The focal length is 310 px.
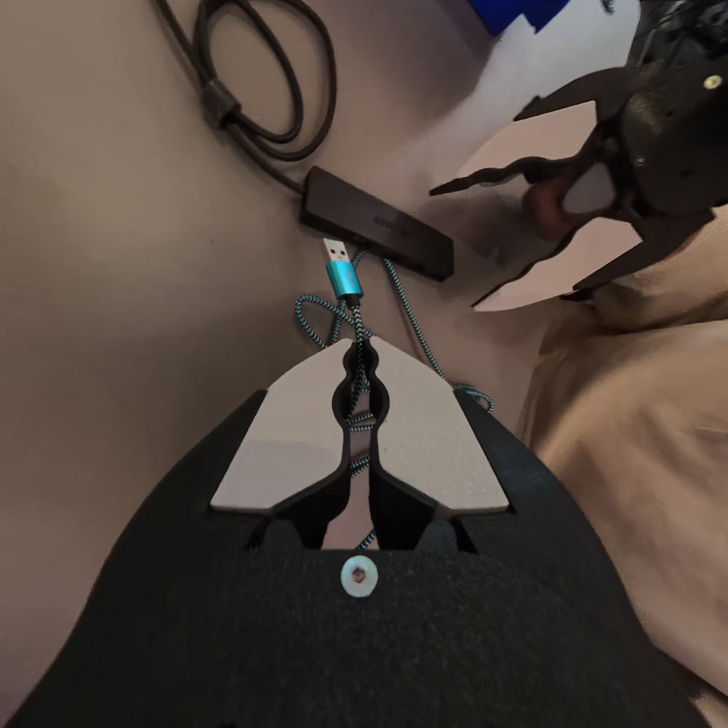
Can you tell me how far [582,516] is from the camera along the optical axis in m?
0.061

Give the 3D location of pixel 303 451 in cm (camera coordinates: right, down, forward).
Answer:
(-1.5, 2.2, 7.5)

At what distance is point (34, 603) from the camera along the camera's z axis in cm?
12.2

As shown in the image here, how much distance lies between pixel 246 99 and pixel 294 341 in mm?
129

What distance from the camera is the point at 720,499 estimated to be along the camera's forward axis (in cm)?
24.4

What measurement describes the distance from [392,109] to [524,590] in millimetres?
260

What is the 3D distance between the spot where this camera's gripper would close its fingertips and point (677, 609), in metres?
0.345

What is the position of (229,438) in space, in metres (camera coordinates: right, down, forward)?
(-0.035, 0.019, 0.078)

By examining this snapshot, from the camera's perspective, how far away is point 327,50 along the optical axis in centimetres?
17.7

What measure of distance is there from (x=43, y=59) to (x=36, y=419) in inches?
5.72

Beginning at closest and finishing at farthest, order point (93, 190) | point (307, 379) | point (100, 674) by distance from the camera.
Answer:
point (100, 674) → point (307, 379) → point (93, 190)

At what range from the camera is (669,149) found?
15.7 cm

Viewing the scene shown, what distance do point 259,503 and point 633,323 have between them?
40.6cm

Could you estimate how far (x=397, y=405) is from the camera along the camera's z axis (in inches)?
3.52

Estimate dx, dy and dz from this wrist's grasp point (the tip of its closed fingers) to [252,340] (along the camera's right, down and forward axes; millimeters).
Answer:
(-58, -3, 19)

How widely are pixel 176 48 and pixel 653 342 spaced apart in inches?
16.39

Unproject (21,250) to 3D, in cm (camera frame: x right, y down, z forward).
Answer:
(-13.5, -4.5, 12.1)

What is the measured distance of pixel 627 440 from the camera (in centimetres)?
29.9

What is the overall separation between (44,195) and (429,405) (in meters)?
0.172

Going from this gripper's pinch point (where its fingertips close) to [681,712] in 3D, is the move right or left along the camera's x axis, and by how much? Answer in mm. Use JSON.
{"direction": "right", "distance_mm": 43}

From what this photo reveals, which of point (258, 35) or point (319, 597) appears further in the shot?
point (258, 35)

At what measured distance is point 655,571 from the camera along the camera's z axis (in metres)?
0.263

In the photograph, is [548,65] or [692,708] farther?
[548,65]

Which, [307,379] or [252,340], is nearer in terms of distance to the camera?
[307,379]

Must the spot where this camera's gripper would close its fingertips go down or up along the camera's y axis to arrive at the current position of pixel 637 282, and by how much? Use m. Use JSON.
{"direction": "up", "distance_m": 0.068}

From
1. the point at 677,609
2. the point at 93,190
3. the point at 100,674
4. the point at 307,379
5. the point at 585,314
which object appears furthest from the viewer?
the point at 585,314

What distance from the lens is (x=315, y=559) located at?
0.051 meters
